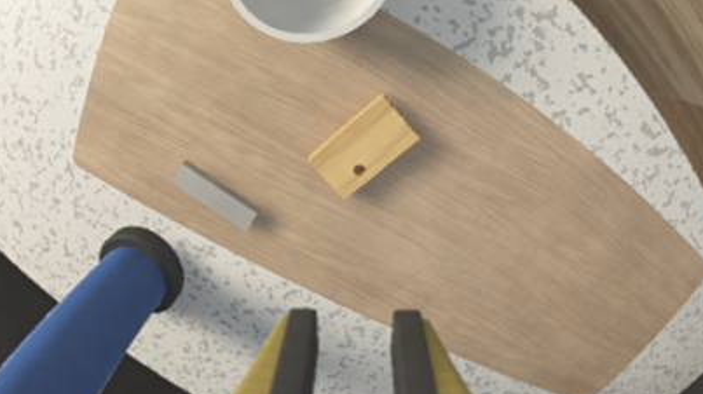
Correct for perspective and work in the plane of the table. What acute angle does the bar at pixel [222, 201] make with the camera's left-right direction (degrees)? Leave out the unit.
35
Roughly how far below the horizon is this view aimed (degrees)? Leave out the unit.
68
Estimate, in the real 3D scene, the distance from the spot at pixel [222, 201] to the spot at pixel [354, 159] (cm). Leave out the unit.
11
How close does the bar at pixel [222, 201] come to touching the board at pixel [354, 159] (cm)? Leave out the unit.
6
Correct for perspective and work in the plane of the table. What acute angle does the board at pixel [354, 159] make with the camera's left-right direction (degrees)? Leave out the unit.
42
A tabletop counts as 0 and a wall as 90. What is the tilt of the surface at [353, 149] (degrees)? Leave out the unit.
0
